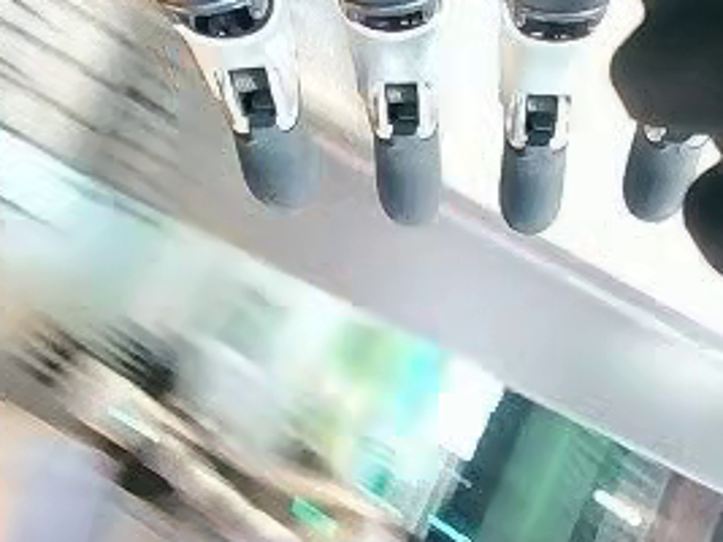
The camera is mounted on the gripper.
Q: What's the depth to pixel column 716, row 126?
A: 63 millimeters.
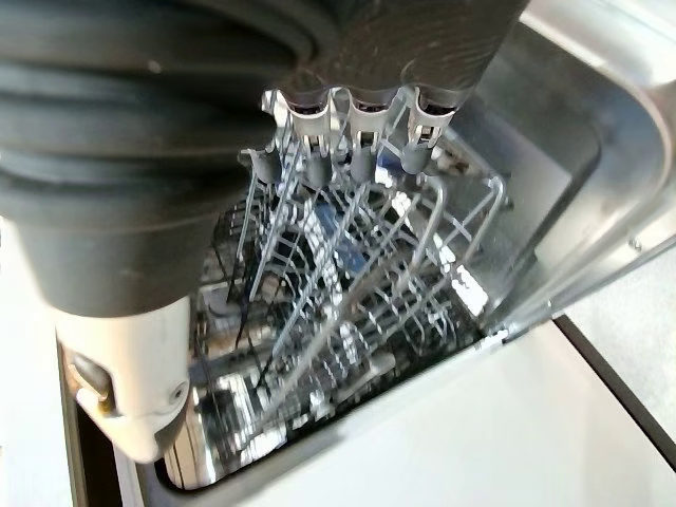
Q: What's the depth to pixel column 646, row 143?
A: 143 millimeters.
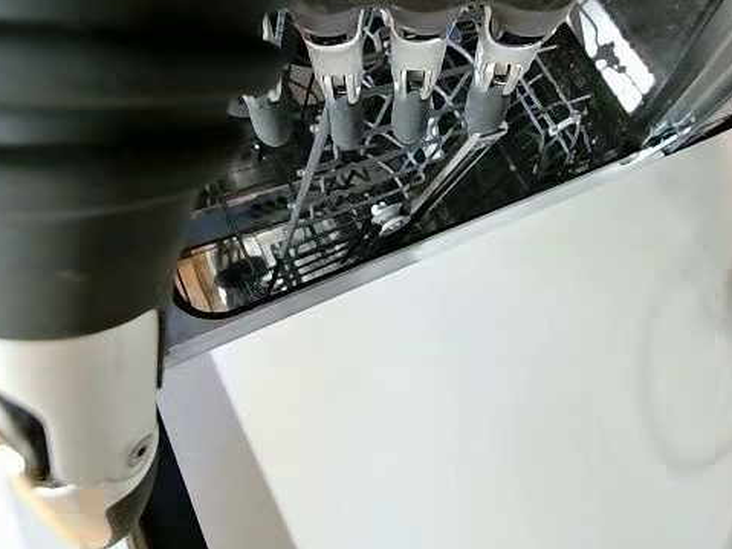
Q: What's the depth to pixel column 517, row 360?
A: 309 millimeters.
